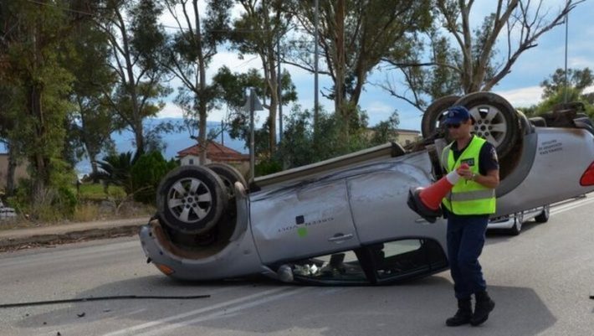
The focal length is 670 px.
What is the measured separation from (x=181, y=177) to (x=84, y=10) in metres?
20.6

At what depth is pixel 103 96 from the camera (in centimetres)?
5200

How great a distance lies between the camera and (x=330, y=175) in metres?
7.03

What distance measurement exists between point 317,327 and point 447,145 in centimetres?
214

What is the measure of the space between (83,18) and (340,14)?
1208 centimetres

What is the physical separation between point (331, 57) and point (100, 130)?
103ft

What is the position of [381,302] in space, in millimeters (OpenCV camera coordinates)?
(805, 1268, 6332)

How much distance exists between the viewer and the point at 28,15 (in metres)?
19.2

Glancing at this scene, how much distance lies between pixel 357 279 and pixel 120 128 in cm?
5455

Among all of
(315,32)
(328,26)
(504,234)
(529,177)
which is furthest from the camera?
(328,26)

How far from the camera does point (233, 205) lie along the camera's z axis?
7.25m

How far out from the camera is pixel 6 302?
23.0ft

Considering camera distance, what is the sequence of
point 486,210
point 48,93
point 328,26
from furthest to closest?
point 328,26 > point 48,93 > point 486,210

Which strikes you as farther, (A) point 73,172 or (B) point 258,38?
(B) point 258,38

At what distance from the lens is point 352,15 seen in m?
32.8

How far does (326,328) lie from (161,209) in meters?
2.61

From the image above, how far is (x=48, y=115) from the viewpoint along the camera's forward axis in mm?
20000

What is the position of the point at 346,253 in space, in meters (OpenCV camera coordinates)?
(0.51, 0.88, 6.86)

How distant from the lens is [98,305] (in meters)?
6.69

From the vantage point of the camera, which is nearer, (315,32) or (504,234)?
(504,234)

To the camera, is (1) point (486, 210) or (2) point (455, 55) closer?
(1) point (486, 210)

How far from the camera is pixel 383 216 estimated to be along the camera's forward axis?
21.5ft

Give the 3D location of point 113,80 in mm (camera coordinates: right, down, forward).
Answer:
(-12994, -6157, 47281)
